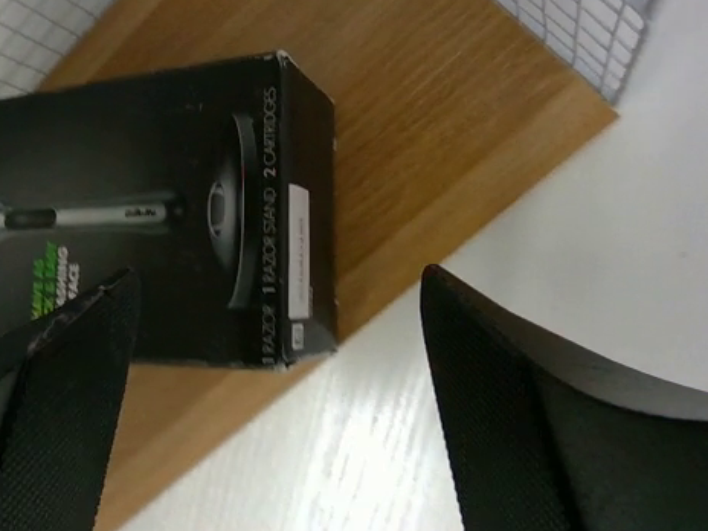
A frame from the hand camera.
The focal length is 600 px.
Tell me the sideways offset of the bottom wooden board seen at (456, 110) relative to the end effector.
66 millimetres right or so.
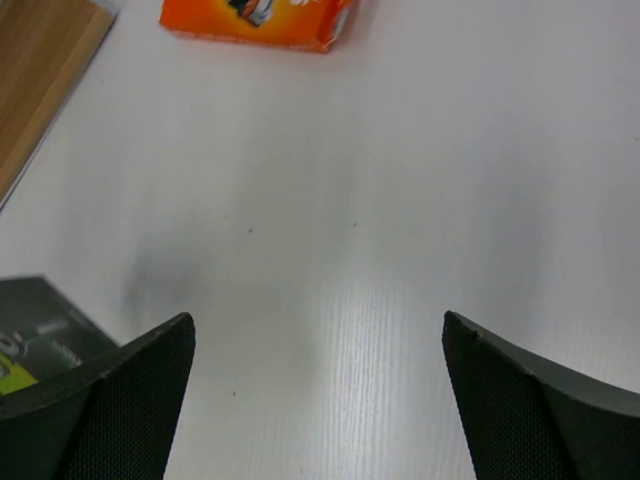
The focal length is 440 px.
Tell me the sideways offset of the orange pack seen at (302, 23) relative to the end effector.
11 millimetres left or so.
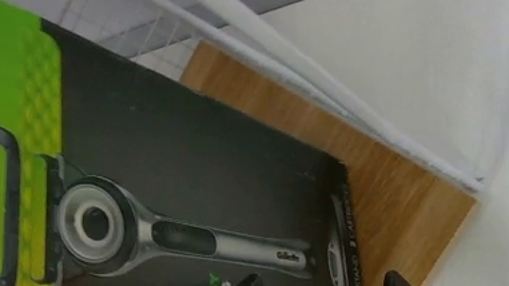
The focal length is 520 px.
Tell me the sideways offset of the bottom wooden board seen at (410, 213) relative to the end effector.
37 millimetres right or so.
